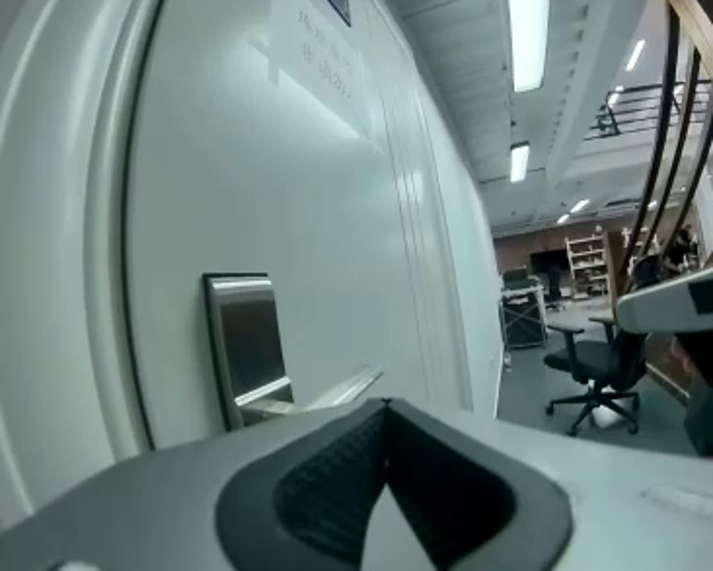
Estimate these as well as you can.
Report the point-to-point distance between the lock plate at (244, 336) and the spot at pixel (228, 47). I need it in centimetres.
29.9
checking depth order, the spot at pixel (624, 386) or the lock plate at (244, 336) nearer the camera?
lock plate at (244, 336)
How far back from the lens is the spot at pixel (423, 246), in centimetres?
77.1
